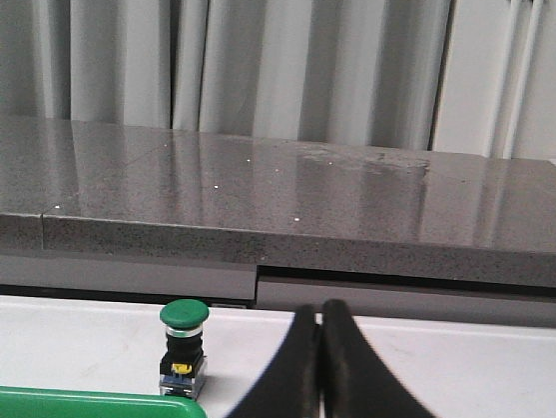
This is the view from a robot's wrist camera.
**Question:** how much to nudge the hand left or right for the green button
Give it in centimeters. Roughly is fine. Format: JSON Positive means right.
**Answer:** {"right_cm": -11}

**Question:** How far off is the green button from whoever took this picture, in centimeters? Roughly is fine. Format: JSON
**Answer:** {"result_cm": 40}

